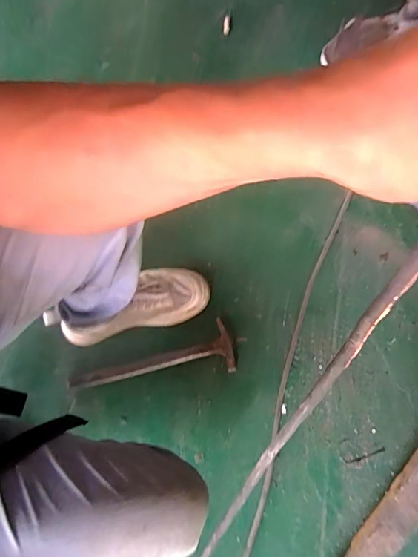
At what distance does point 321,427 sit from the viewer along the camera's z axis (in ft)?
2.32

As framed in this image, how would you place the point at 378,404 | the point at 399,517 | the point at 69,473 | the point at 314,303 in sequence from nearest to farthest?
the point at 69,473, the point at 399,517, the point at 378,404, the point at 314,303

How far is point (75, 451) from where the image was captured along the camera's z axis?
0.50 metres

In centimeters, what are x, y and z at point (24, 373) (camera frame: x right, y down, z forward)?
(-32.9, 17.2, 77.0)

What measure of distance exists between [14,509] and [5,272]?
0.26 m

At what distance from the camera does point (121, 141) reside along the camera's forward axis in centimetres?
22.2

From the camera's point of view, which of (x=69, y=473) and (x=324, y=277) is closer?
(x=69, y=473)

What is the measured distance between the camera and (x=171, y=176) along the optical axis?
219 millimetres

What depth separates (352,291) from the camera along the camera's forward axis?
78.5 cm

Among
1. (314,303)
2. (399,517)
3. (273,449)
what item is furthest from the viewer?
(314,303)

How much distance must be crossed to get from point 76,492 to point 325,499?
16.39 inches

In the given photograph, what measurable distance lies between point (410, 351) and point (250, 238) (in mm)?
369

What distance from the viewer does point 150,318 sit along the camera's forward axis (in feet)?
2.54

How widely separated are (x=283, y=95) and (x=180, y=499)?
0.47m

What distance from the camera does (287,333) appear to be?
77.4 centimetres

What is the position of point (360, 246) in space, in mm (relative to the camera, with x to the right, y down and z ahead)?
(298, -62, 814)

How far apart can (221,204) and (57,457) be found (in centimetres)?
54.3

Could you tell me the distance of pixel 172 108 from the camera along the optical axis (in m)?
0.20

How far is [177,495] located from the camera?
49.3 centimetres

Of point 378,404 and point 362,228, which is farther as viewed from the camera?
point 362,228

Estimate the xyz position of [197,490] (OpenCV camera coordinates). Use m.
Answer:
(-0.015, 0.269, 0.513)

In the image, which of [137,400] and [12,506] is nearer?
[12,506]

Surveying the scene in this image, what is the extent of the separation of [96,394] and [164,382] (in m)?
0.12
